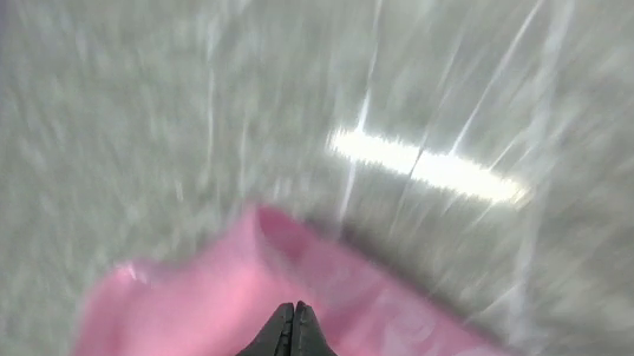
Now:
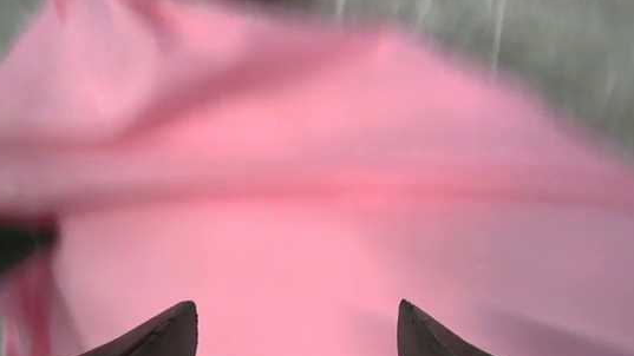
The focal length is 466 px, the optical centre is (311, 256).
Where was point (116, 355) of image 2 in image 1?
on the gripper
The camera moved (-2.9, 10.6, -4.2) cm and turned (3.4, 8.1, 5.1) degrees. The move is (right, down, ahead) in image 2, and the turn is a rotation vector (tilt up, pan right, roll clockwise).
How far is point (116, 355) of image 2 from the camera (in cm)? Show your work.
Same point in image 1: it moves with the camera, so can't triangulate
Depth ≈ 9.8 cm
